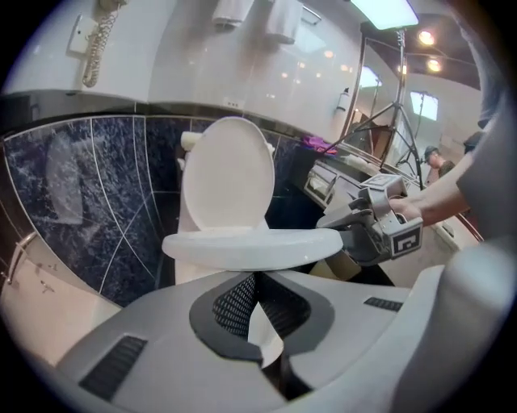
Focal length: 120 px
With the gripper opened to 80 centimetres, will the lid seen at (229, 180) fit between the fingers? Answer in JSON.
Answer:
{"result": true}
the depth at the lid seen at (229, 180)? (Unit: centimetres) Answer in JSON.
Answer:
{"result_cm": 45.4}
